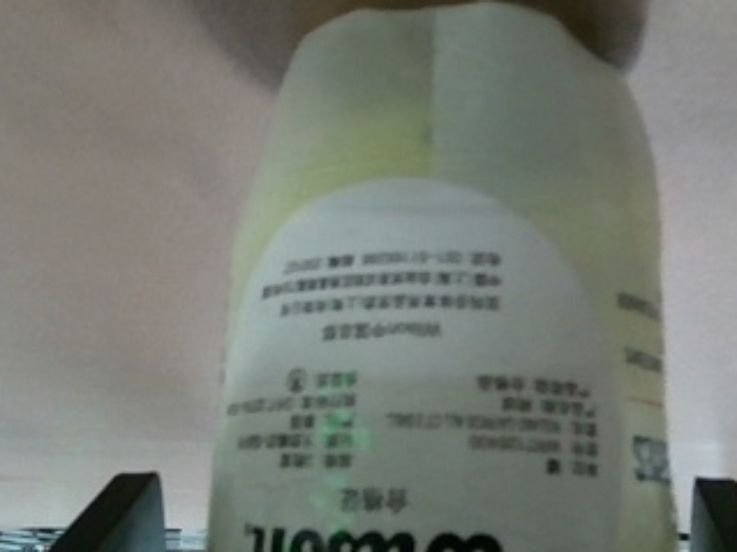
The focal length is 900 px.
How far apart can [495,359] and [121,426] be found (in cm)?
45.8

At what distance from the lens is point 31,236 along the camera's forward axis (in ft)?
0.87

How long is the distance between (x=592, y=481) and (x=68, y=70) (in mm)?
128

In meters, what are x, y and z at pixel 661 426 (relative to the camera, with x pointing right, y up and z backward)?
(0.044, -0.022, -0.131)

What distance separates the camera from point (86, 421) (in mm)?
531

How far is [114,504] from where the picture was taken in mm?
148

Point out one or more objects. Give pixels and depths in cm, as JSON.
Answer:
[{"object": "can", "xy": [442, 412], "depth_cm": 11.7}]

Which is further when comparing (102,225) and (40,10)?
(102,225)

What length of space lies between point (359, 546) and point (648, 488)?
0.04 m

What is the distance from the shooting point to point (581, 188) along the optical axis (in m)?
0.13

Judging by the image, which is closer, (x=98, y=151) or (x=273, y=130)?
(x=273, y=130)

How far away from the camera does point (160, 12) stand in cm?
16.0

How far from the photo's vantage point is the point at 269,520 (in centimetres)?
12.1

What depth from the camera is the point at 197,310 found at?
324 mm

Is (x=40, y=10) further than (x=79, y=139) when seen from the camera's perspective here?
No

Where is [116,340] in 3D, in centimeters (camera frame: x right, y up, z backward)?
(-9.7, -2.4, -36.8)

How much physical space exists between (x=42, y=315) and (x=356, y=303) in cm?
24.2

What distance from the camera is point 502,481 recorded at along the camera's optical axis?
0.374 feet
